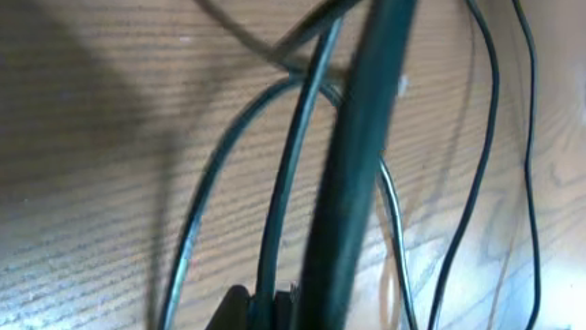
Any idea how far pixel 233,277 is from pixel 429,325?
(A) 31.1 cm
(B) 16.2 cm
(B) 16.2 cm
closest to cam between pixel 429,325 and pixel 196,115?
(A) pixel 429,325
(B) pixel 196,115
(B) pixel 196,115
I'd like the distance from the camera to pixel 484,119.
(A) 15.0 cm
(B) 32.6 cm
(B) 32.6 cm
In this image, is pixel 465,53 over 10 cm away from the camera?
(A) Yes
(B) No
(A) Yes
